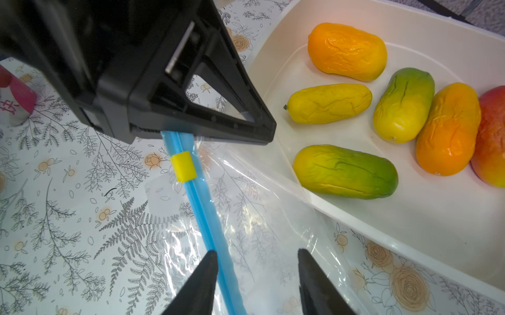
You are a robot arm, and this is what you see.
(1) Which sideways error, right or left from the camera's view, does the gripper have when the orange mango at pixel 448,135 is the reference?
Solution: left
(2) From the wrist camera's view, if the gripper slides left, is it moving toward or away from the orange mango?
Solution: away from
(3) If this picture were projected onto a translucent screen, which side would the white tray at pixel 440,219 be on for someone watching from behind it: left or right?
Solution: left
